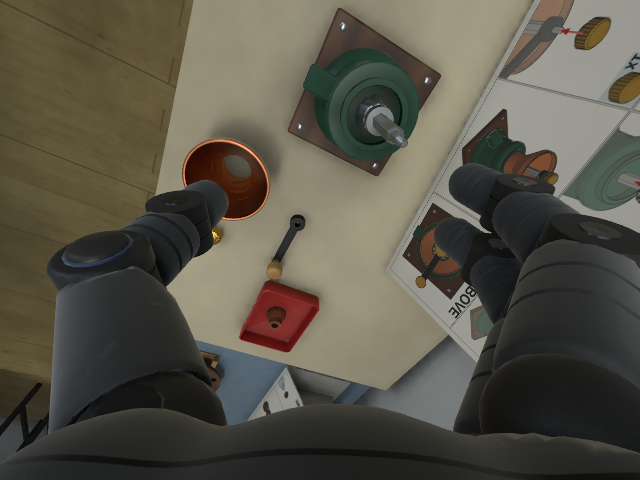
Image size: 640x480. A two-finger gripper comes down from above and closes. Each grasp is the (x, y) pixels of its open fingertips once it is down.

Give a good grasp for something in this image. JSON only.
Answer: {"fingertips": [[262, 260], [289, 264]]}

